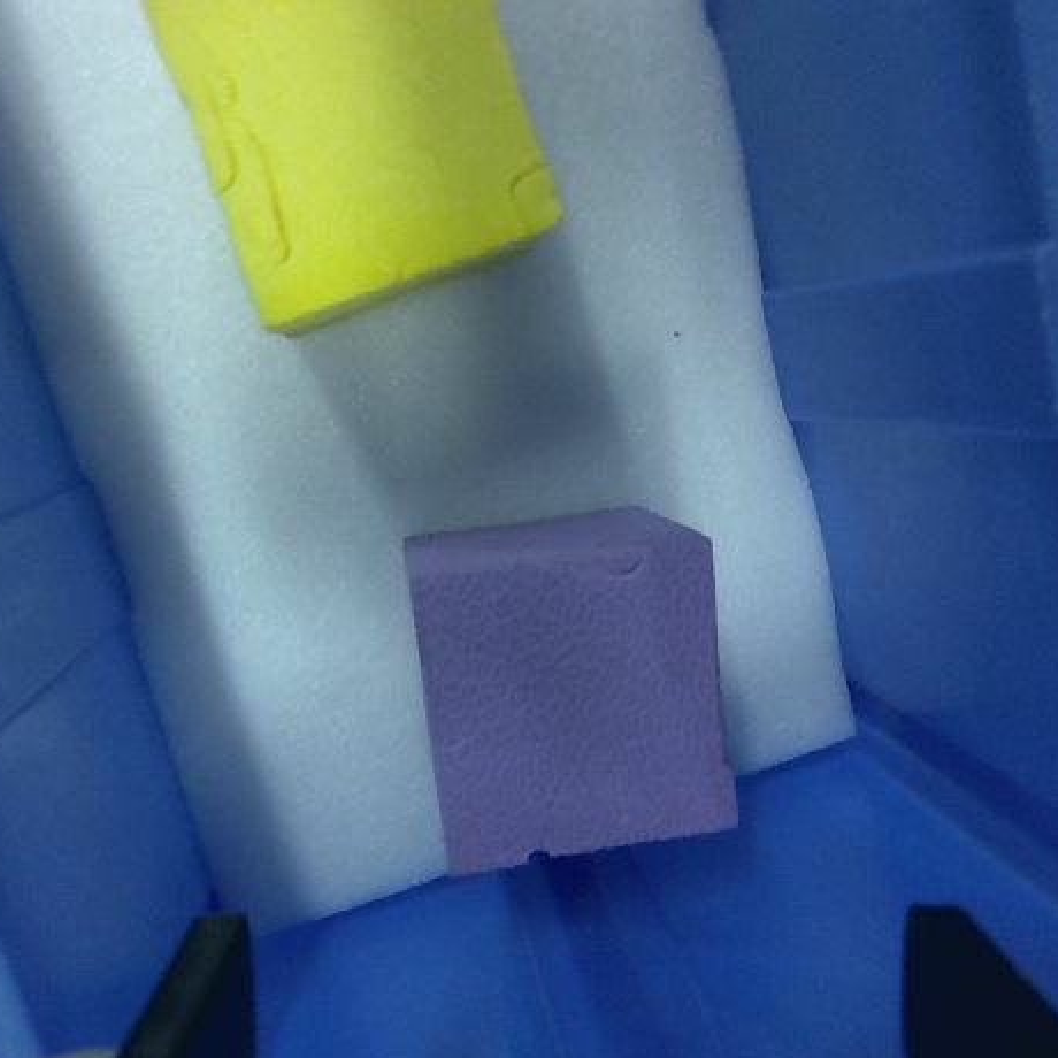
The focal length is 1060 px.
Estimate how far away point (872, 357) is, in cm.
21.8
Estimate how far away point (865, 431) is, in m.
0.232
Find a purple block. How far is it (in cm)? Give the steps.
Pixel: (569, 693)
Edges: (427, 707), (719, 668)
Apparent span = sqrt((719 - 427)^2 + (707 - 668)^2) = 295 px
Actual span: about 5.7 cm
Distance = focal length * actual span / apparent span = 1060 * 5.7 / 295 = 20.5 cm
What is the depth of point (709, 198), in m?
0.254
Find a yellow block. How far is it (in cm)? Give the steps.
Pixel: (357, 141)
Edges: (208, 171), (514, 69)
Apparent span = sqrt((514 - 208)^2 + (171 - 69)^2) = 323 px
Actual span: about 5.7 cm
Distance = focal length * actual span / apparent span = 1060 * 5.7 / 323 = 18.7 cm
